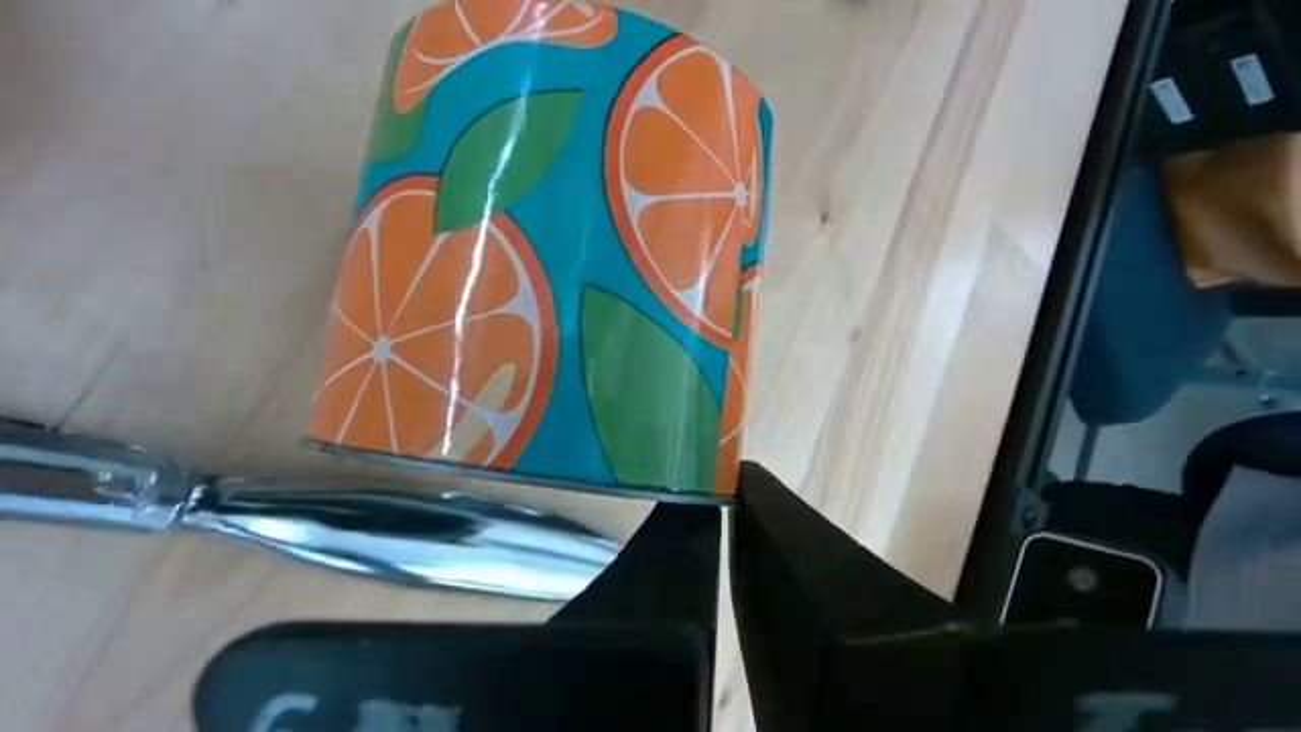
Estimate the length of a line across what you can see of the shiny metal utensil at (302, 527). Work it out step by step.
Real size: about 1.5 cm
Edges: (297, 558), (310, 479)
Apparent size = sqrt((310 - 297)^2 + (558 - 479)^2) = 80 px
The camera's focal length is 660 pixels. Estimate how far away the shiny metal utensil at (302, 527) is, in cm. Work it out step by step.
Distance from the camera = focal length * real size / apparent size = 660 * 1.5 / 80 = 12.4 cm
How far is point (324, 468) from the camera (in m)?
0.13
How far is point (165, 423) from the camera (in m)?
0.12
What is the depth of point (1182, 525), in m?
0.59
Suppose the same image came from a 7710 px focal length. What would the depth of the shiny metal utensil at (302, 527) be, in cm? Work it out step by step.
Distance from the camera = focal length * real size / apparent size = 7710 * 1.5 / 80 = 144.6 cm
